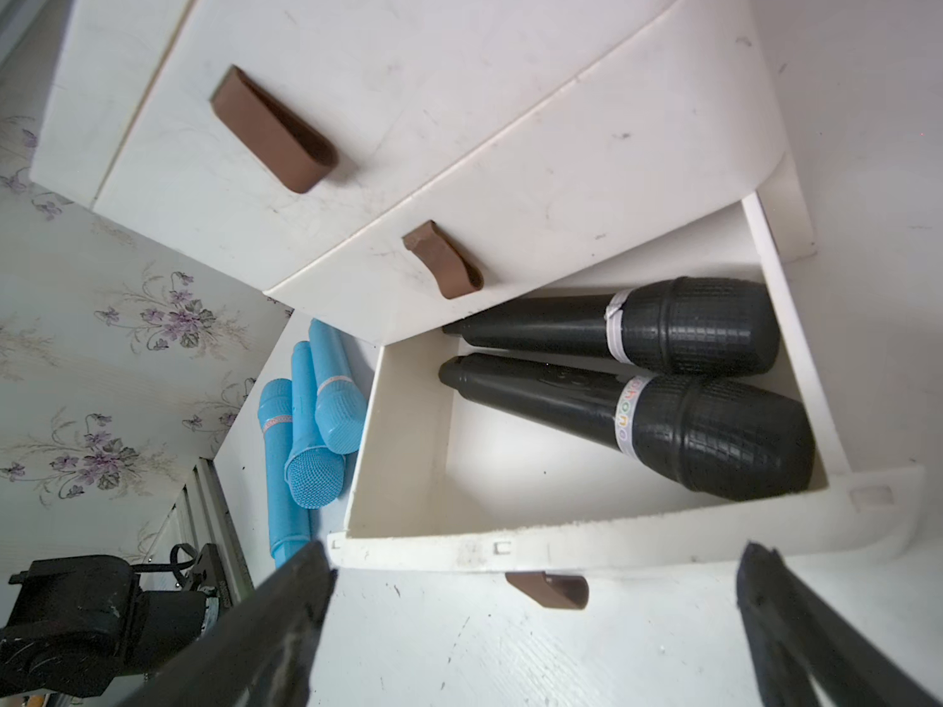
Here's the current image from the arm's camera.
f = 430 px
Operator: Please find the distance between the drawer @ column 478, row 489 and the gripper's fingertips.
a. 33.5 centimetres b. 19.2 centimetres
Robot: b
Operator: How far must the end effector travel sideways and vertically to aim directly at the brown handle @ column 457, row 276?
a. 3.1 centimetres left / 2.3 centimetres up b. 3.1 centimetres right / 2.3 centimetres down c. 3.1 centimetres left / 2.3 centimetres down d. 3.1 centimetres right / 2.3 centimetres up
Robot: a
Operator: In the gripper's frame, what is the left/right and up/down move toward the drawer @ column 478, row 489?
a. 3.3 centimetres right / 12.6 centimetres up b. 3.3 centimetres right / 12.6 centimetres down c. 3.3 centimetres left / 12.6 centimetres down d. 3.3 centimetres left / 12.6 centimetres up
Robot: c
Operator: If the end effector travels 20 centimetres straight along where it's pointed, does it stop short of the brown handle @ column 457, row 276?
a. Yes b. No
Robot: b
